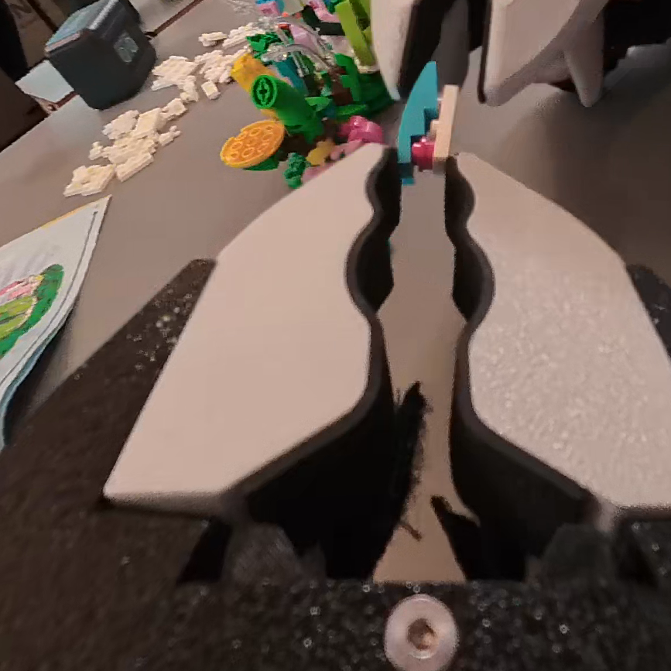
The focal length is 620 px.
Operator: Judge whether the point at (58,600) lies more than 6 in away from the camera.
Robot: No.
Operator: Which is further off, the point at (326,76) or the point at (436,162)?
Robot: The point at (326,76).
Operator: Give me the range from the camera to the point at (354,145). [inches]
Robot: Approximately 11.2 in.
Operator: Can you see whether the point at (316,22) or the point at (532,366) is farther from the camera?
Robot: The point at (316,22).
